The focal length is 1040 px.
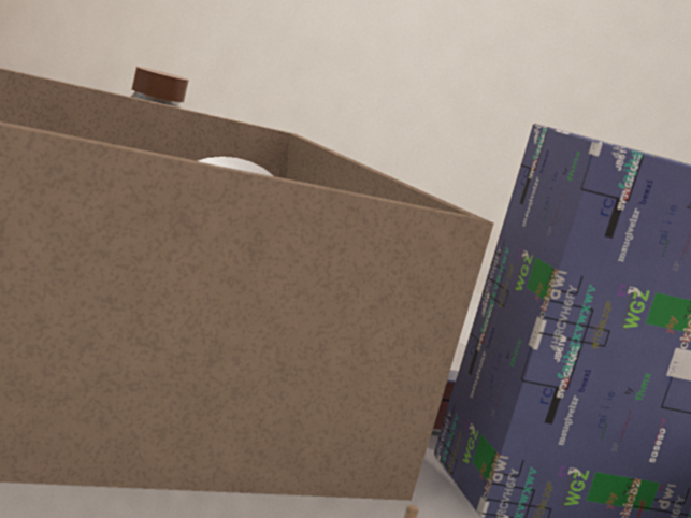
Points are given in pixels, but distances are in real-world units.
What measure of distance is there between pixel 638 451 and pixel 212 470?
0.18 m

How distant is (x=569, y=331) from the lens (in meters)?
0.42

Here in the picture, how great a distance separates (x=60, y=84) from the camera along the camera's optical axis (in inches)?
20.05

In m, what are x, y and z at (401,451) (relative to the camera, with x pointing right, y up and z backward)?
(0.023, -0.078, -0.419)

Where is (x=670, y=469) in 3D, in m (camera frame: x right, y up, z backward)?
(0.138, -0.089, -0.444)

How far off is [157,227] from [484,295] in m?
0.18

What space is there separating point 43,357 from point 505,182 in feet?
2.04

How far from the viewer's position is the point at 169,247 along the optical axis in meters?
0.35

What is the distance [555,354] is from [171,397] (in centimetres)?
15.5

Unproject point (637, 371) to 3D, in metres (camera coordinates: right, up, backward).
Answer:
(0.120, -0.046, -0.429)

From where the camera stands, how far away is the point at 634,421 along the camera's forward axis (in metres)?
0.43

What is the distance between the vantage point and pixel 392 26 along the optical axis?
1002mm

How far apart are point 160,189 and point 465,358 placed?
0.19 meters

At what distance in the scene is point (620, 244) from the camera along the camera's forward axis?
1.355ft

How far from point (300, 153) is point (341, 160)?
4.8 cm

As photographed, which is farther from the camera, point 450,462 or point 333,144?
point 333,144

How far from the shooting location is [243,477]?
39.0 cm

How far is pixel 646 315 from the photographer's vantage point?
1.389 ft

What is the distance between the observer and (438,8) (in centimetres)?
96.5
